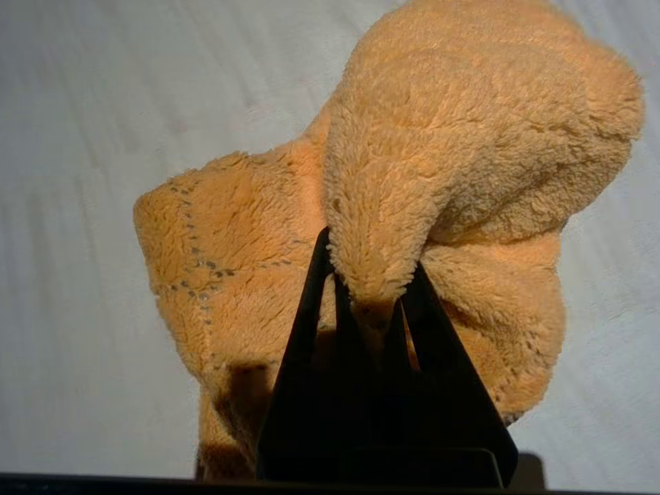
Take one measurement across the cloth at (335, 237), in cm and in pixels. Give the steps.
Physical size ≈ 13.6 cm
Edges: (148, 277), (613, 179)
Size in the image = sqrt((613 - 148)^2 + (277 - 179)^2) = 475 px
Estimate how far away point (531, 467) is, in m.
0.15
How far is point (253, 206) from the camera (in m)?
0.14
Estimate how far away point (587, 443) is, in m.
0.15
